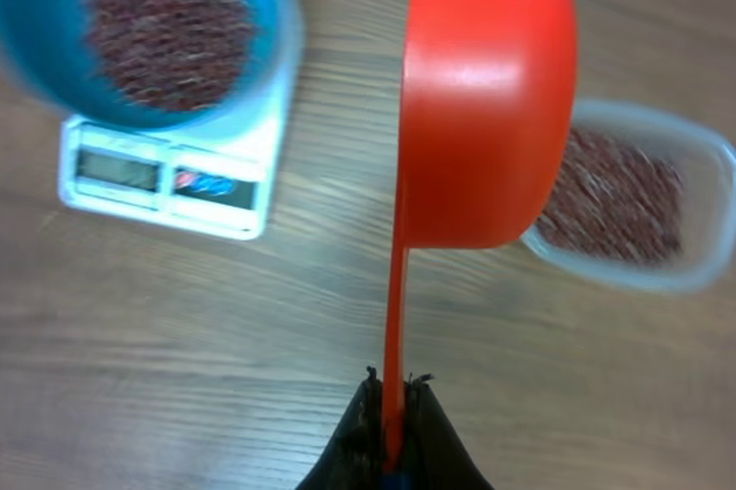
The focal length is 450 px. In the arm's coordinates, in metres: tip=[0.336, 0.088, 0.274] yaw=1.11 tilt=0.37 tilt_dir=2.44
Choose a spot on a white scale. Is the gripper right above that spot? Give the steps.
White scale: at (184, 179)
Spot straight below the gripper: (376, 258)
Offset right in the image: about -0.147 m
Offset up in the image: about 0.063 m
Image right, in the arm's axes = (cos(yaw), sin(yaw)) = (cos(1.11), sin(1.11)) = (0.445, 0.896)
Image up, in the arm's axes = (-sin(yaw), cos(yaw)) = (-0.896, 0.445)
Move = offset right * image right + offset up * image up = -0.147 * (0.445, 0.896) + 0.063 * (-0.896, 0.445) = (-0.122, -0.104) m
Goal = tip + move = (0.336, 0.088) + (-0.122, -0.104) = (0.214, -0.016) m
Distance to move = sqrt((-0.122)^2 + (-0.104)^2) = 0.160 m
Lined up (within 0.02 m)? 0.160 >= 0.02, so no
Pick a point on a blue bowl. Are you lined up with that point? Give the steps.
Blue bowl: at (39, 24)
Spot straight below the gripper: (376, 258)
Offset right in the image: about -0.210 m
Offset up in the image: about 0.154 m
Image right, in the arm's axes = (cos(yaw), sin(yaw)) = (cos(1.11), sin(1.11)) = (0.445, 0.896)
Image up, in the arm's axes = (-sin(yaw), cos(yaw)) = (-0.896, 0.445)
Move = offset right * image right + offset up * image up = -0.210 * (0.445, 0.896) + 0.154 * (-0.896, 0.445) = (-0.231, -0.120) m
Goal = tip + move = (0.336, 0.088) + (-0.231, -0.120) = (0.105, -0.032) m
Distance to move = sqrt((-0.231)^2 + (-0.120)^2) = 0.260 m
Lined up (within 0.02 m)? 0.260 >= 0.02, so no
